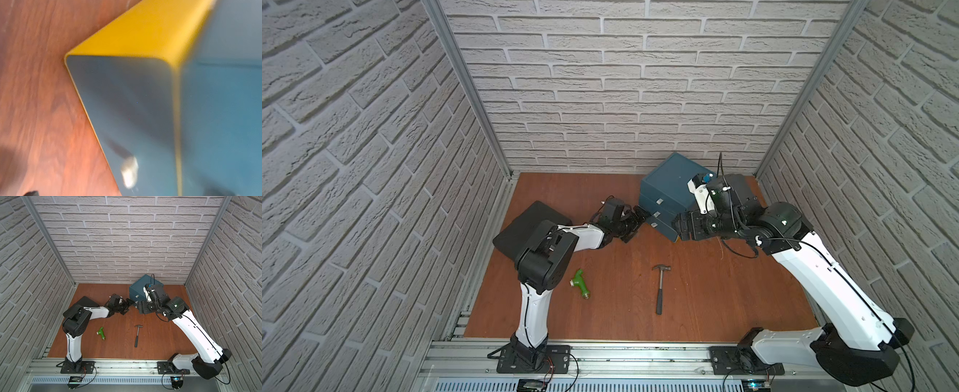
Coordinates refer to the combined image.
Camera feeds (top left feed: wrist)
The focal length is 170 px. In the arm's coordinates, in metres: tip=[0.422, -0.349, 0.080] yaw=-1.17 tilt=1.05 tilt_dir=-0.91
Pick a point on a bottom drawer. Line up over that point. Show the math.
Bottom drawer: at (128, 112)
Going straight down, the gripper lands at: (54, 162)
Gap right in the picture ≈ 0.021 m
Gap up in the picture ≈ 0.037 m
Picture right, in the arm's axes = (cos(yaw), sin(yaw)) = (cos(-1.17), sin(-1.17)) = (0.390, -0.921)
Picture up, in the arm's axes = (-sin(yaw), cos(yaw)) = (0.921, 0.390)
Move = gap right × picture right + gap up × picture up = 0.021 × (0.390, -0.921) + 0.037 × (0.921, 0.390) = (0.042, -0.005) m
Target = tip + move = (0.422, -0.349) + (0.042, -0.005) = (0.464, -0.354) m
Length of the move = √(0.042² + (-0.005)²) = 0.042 m
Already lined up (within 0.02 m)? 0.042 ≥ 0.02, so no
